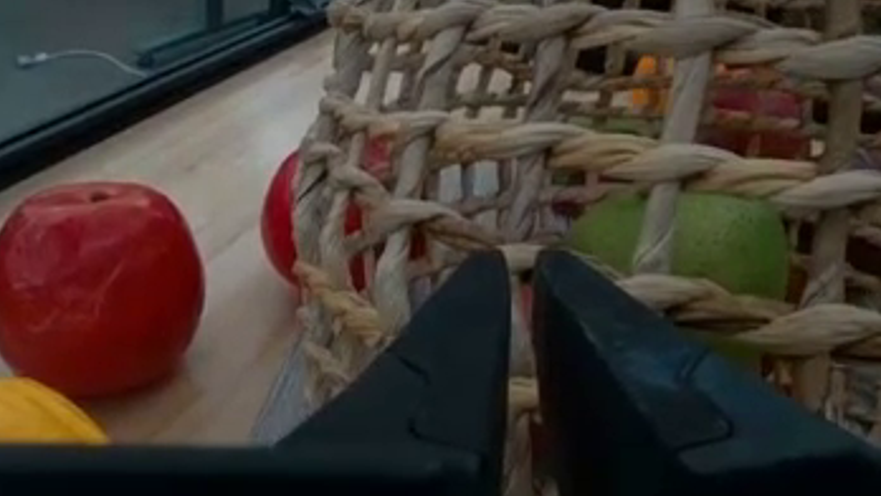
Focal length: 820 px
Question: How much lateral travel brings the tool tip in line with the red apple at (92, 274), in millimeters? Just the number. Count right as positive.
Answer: -137

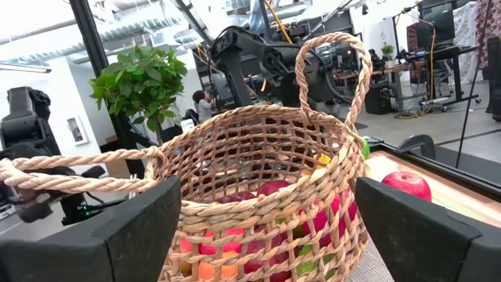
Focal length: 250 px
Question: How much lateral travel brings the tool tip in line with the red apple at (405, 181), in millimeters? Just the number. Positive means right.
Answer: 236

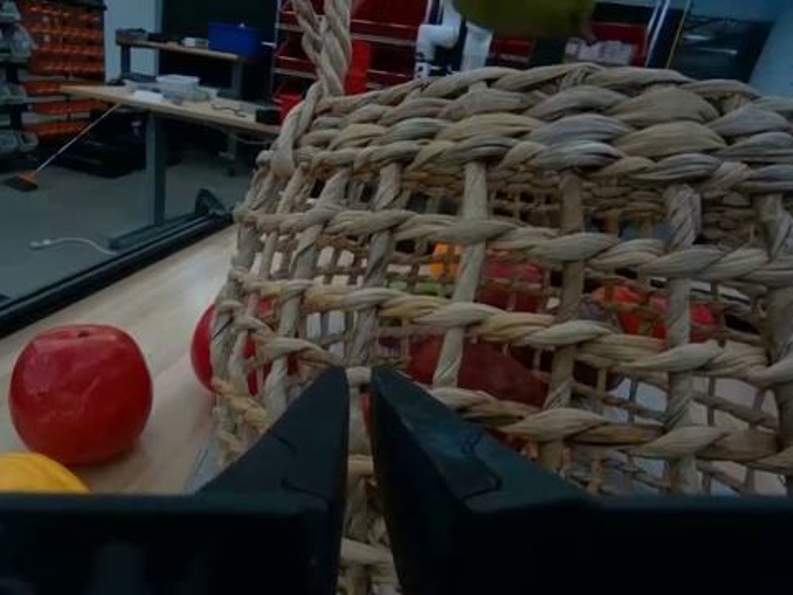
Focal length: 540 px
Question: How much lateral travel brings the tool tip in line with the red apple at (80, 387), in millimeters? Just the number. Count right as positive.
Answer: -136

